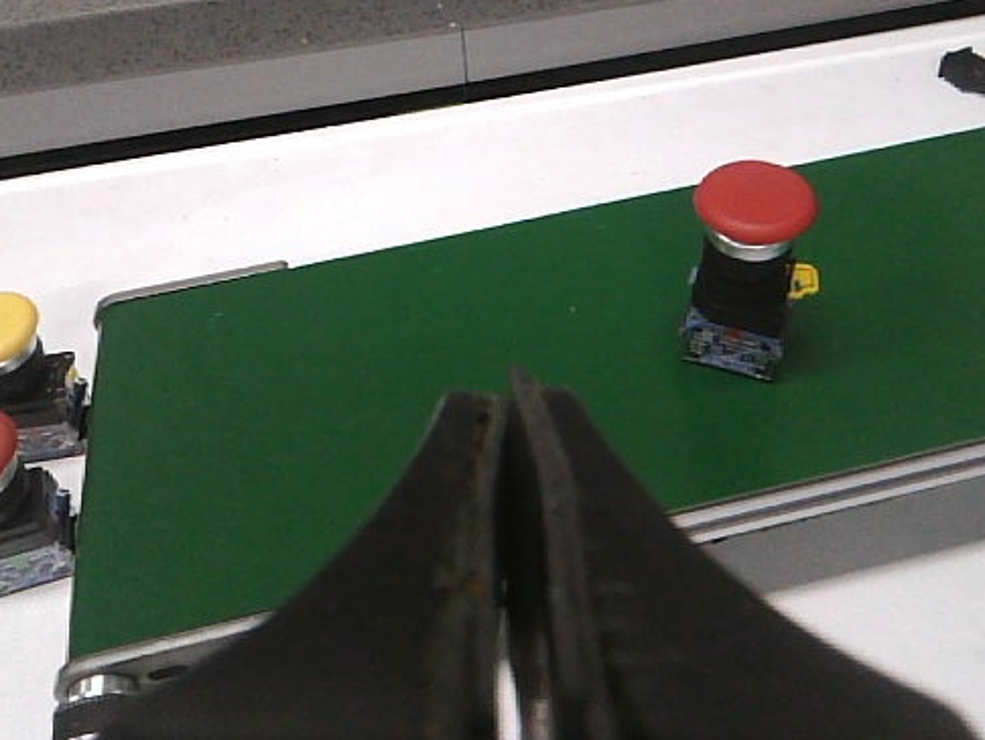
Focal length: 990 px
Q: Would the red button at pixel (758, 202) be too wide to fit between fingers spread 2.2 centimetres apart? Answer yes or no.
A: Yes.
Q: Which way should someone move the red button so it appears centred left-to-right in the photo, with the camera unchanged?
A: Left.
